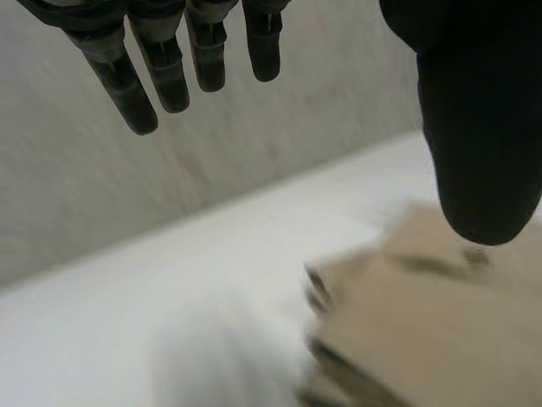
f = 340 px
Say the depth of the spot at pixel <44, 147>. 56.8 cm
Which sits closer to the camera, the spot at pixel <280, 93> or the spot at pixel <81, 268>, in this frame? the spot at pixel <81, 268>
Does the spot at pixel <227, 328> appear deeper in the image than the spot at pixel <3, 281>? no
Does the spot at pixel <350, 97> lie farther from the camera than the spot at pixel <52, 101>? yes
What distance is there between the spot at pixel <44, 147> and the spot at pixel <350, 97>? 63.3 cm
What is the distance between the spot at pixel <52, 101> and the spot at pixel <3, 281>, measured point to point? 31.8 cm
